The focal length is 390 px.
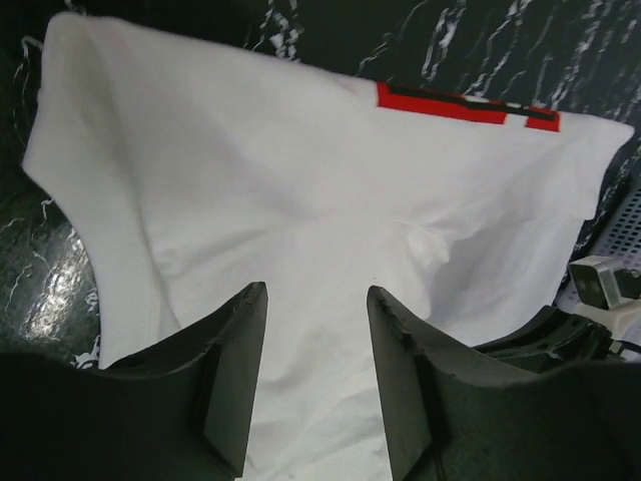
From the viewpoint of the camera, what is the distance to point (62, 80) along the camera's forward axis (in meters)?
0.146

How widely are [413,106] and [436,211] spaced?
95 millimetres

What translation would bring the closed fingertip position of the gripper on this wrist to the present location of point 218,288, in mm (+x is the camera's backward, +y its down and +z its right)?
(-65, 5, -55)

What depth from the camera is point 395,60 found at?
0.824 ft

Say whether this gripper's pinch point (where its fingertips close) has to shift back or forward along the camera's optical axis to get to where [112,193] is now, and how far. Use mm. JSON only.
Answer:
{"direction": "forward", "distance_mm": 23}

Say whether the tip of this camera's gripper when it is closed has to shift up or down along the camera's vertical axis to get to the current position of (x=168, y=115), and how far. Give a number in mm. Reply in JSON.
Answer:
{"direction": "up", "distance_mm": 77}

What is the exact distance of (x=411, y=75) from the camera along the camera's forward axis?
26.5 centimetres

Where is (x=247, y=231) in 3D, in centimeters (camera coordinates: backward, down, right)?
(-21.6, -0.7, -4.1)

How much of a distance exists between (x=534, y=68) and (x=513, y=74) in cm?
3.5

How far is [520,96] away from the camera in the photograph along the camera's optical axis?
0.356 meters

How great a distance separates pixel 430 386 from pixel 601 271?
1.093ft

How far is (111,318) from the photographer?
0.641ft

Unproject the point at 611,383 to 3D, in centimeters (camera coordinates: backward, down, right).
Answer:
(-3.3, 1.2, 2.5)

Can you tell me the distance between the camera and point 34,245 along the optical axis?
16.6 cm

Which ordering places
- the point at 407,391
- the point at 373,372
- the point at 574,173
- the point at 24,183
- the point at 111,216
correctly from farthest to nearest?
the point at 574,173, the point at 373,372, the point at 111,216, the point at 24,183, the point at 407,391

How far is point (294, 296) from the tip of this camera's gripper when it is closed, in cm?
11.7

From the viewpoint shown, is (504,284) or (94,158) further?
(504,284)

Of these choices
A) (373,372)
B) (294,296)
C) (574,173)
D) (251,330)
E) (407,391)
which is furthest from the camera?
(574,173)

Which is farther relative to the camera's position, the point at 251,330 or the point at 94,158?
the point at 94,158

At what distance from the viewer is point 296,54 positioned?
208 mm

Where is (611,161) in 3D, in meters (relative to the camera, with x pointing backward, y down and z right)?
(-0.570, -0.122, 0.428)

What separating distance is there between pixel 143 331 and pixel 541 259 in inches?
20.22

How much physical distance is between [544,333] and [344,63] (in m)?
0.282

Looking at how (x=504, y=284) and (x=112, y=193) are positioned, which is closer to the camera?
(x=112, y=193)

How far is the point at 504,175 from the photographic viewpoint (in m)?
0.363

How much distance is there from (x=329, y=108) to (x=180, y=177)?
92 mm

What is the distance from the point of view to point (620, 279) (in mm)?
321
